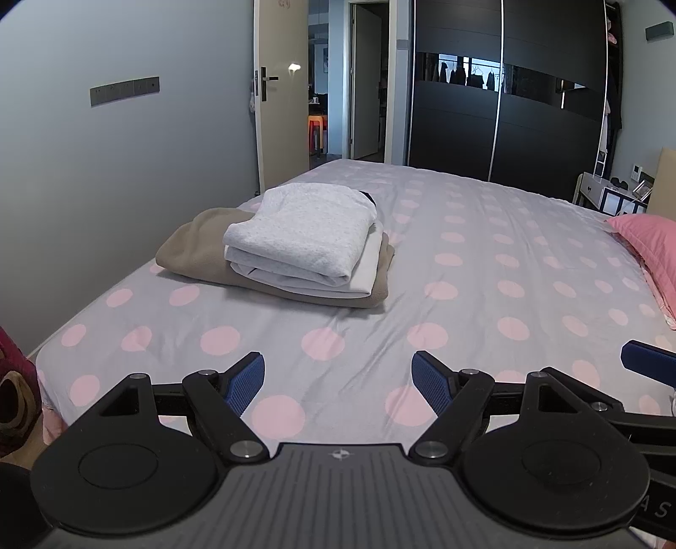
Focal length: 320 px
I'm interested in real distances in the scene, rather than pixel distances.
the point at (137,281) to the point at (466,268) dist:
71.8 cm
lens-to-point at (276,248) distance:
45.6 cm
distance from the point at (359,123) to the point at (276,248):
332.0 cm
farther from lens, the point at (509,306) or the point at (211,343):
The point at (509,306)
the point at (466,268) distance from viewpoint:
65.2 cm
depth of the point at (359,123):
325.7 cm
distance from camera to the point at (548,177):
179.8 cm
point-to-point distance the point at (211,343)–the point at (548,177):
231.4 cm
